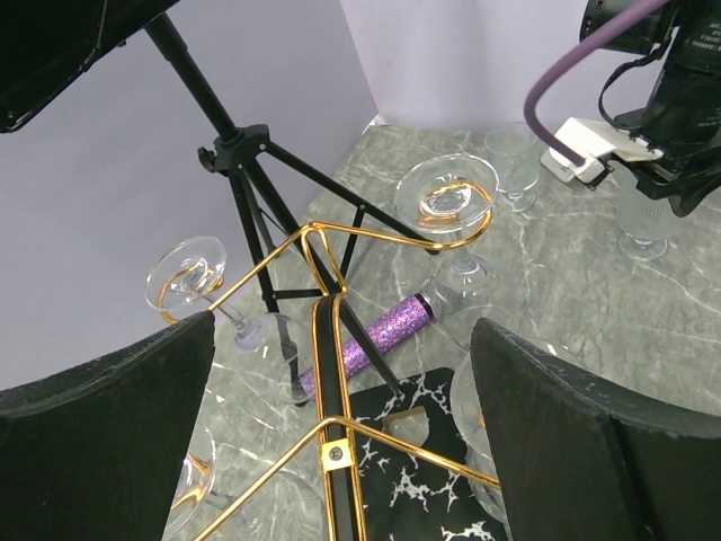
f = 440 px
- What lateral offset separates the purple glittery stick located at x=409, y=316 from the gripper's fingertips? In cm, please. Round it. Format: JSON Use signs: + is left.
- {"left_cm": -7}
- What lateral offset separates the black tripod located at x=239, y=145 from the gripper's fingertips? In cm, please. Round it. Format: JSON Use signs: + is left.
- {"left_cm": 12}
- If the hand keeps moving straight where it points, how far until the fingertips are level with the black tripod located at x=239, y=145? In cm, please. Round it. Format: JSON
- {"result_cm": 29}
